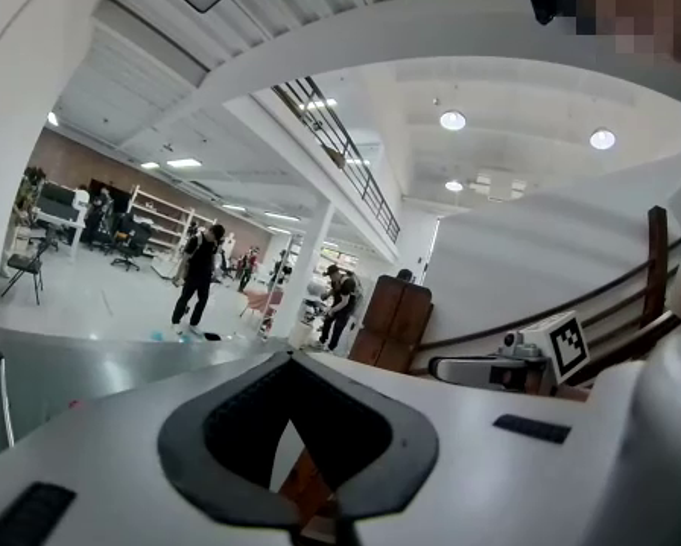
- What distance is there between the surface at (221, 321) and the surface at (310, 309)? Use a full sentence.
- The vector from the surface at (221, 321) to the surface at (310, 309) has a length of 1.73 meters.
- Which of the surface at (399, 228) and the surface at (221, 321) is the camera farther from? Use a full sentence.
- When the surface at (399, 228) and the surface at (221, 321) are compared by camera distance, the farther is the surface at (399, 228).
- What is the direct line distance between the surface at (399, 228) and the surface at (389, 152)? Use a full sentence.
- Taking depth into account, the surface at (399, 228) and the surface at (389, 152) are 2.95 meters apart.
